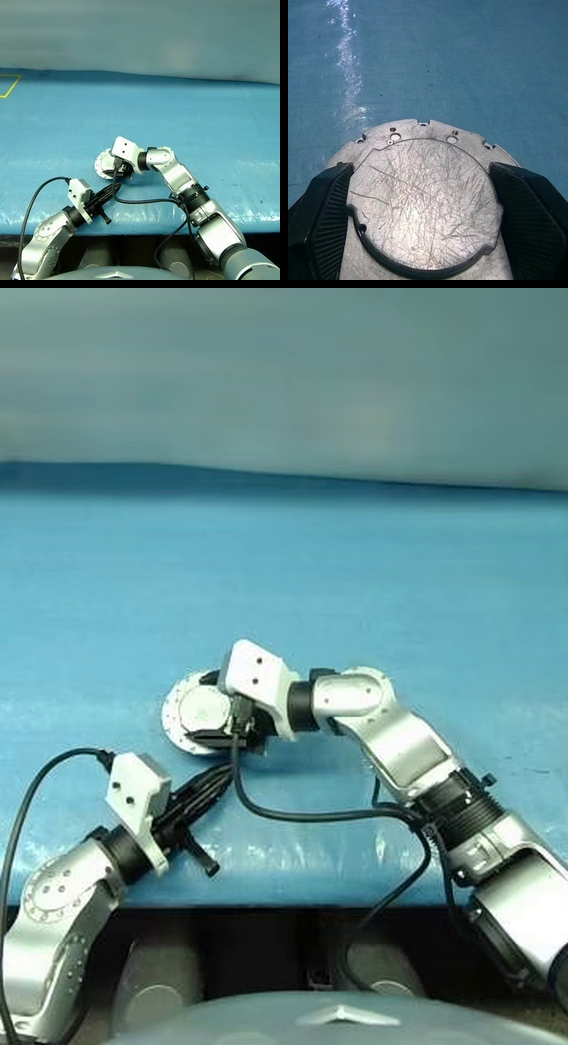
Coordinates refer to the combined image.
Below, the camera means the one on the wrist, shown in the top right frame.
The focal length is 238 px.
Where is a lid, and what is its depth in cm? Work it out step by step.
Location: (422, 205)
Edge pixels: (398, 141), (450, 267)
Size in pixels = sqrt((450 - 398)^2 + (267 - 141)^2) = 136 px
Physical size: about 5.4 cm
Distance from the camera = focal length * physical size / size in pixels = 238 * 5.4 / 136 = 9.5 cm
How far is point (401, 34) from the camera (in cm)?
23.2
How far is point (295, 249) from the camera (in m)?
0.06
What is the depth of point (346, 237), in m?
0.08
